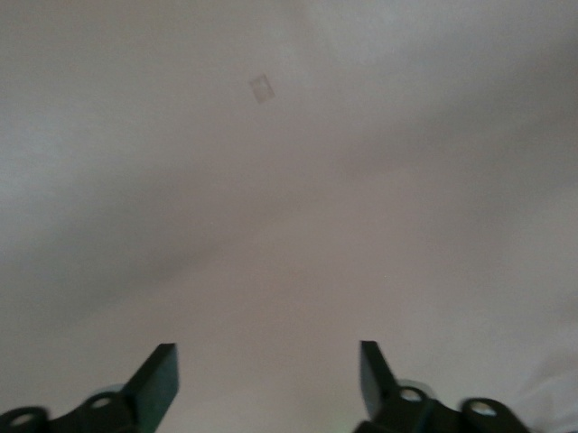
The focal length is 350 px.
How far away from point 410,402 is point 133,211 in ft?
1.429

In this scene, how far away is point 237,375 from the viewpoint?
56.7cm

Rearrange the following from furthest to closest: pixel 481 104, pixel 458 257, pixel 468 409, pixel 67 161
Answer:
pixel 458 257
pixel 481 104
pixel 67 161
pixel 468 409

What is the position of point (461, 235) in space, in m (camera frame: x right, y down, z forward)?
(0.266, 0.024, 0.547)

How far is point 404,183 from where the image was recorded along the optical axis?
50.5 cm

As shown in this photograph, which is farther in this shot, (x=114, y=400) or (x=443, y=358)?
(x=443, y=358)

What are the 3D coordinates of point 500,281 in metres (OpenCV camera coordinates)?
(0.354, 0.104, 0.589)

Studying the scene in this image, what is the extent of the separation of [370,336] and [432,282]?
5.32 inches

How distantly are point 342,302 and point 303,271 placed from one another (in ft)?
0.283

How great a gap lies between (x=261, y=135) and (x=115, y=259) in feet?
0.854

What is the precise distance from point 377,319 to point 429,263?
124mm

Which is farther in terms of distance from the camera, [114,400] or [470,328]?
[470,328]

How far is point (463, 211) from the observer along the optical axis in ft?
1.754

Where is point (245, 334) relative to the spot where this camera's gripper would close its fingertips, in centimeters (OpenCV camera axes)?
(-6.2, 11.5, 38.0)

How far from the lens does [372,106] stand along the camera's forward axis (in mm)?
463

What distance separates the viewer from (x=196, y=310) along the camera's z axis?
1.701ft

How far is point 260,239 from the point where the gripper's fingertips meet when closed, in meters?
0.337

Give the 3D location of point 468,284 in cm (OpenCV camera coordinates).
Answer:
(29.4, 10.7, 58.0)

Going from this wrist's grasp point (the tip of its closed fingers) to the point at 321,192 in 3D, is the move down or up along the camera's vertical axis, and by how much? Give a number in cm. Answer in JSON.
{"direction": "up", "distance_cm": 10.1}

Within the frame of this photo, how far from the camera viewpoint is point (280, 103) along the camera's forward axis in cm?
44.4

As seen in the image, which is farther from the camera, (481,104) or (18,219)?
(481,104)

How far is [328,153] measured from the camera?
474 millimetres

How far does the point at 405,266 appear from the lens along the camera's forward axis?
55.0cm

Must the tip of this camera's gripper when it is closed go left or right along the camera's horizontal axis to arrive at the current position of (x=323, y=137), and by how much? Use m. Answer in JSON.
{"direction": "right", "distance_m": 0.053}

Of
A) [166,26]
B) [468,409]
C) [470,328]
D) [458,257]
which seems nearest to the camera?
[468,409]

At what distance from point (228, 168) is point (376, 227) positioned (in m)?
0.232

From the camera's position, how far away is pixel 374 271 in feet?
1.786
